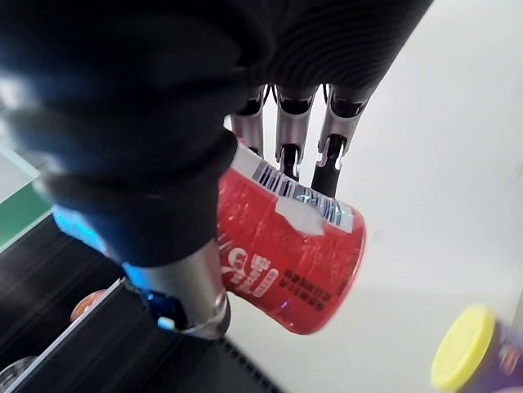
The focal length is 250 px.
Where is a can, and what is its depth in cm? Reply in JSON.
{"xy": [291, 241], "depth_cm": 9.0}
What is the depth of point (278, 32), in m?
0.06
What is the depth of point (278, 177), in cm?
9.9
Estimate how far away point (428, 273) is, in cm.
51.0
